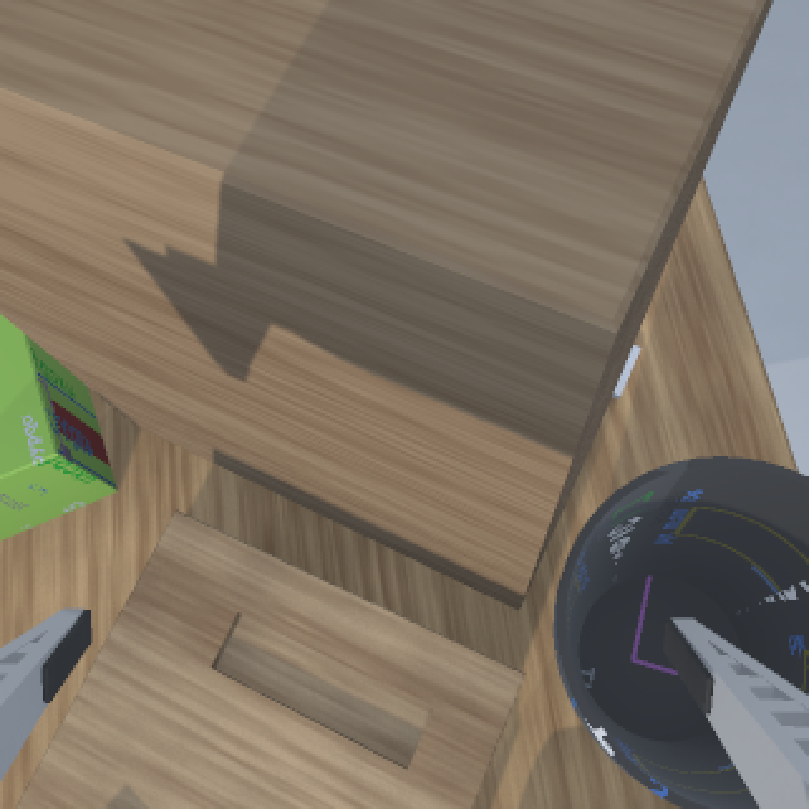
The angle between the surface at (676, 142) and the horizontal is 1 deg.
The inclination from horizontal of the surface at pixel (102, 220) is 90 deg.
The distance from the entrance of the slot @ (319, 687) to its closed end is 5 millimeters.
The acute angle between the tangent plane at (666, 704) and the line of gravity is 90 deg.
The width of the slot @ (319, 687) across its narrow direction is 17 millimeters.
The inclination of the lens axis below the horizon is 70 deg.
